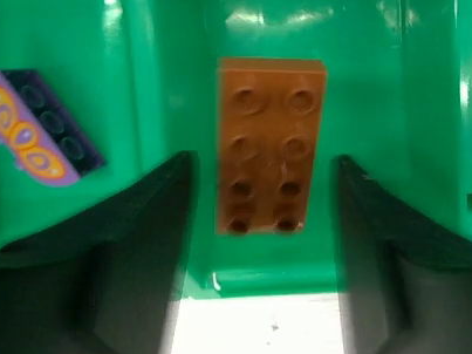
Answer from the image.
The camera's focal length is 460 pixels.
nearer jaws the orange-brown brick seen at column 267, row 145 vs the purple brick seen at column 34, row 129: The orange-brown brick.
